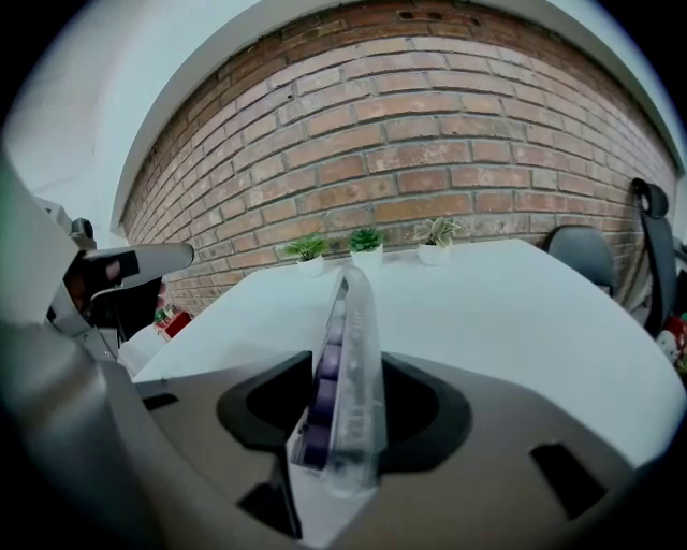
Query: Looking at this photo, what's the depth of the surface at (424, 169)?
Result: About 29 cm
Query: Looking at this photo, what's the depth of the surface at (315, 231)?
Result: About 40 cm
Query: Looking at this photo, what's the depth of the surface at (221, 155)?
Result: About 35 cm
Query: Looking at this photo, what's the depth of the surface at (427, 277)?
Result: About 26 cm
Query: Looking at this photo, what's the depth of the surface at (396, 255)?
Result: About 36 cm
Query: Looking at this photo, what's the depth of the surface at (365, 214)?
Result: About 36 cm
